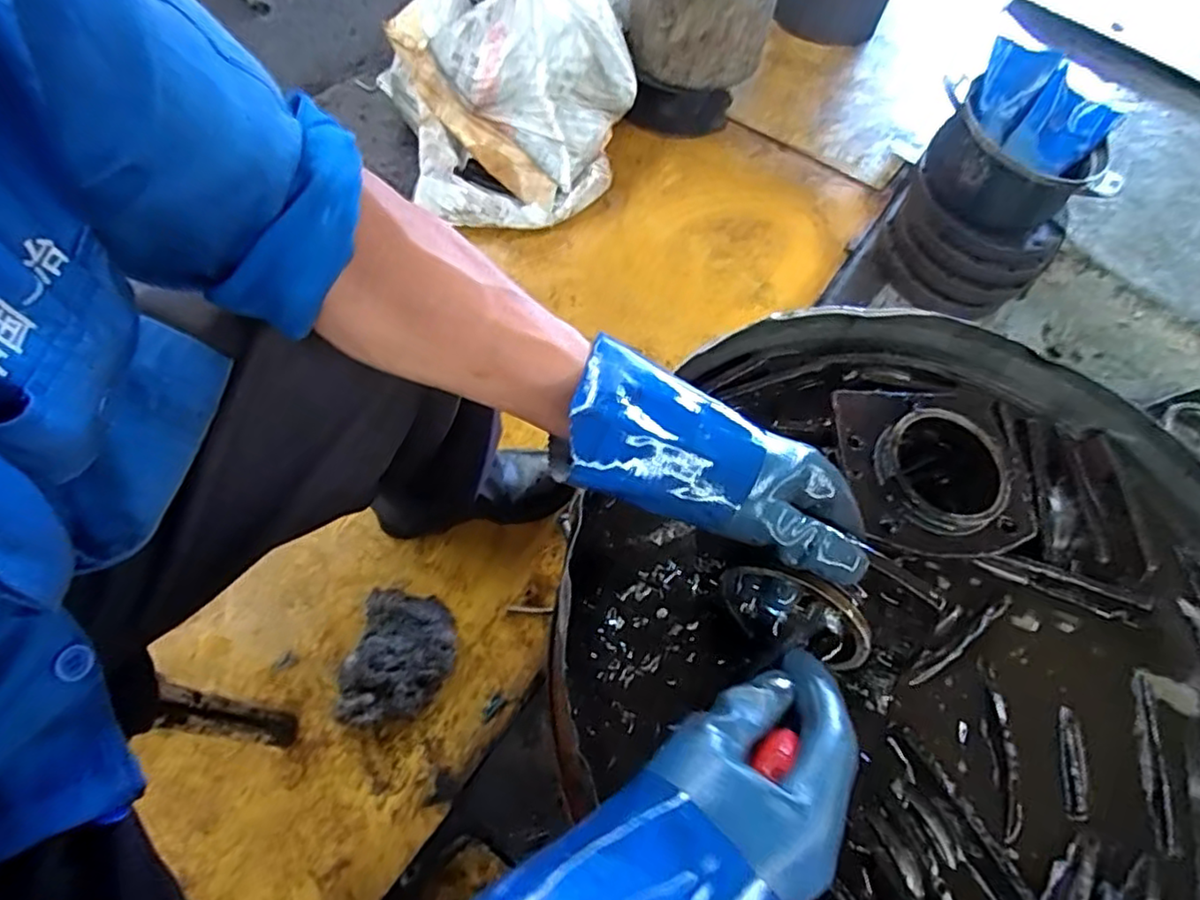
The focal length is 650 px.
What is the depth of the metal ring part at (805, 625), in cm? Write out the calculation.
Endpoints: (719, 584), (871, 644)
Real size: about 10.9 cm
Size in the image = sqrt((871 - 719)^2 + (644 - 584)^2) = 163 px
Distance = focal length * real size / size in the image = 650 * 10.9 / 163 = 43.5 cm
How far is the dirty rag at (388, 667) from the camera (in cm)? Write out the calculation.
Endpoints: (392, 587), (392, 723)
Real size: about 16.7 cm
Size in the image = 723 - 587 = 136 px
Distance = focal length * real size / size in the image = 650 * 16.7 / 136 = 79.8 cm
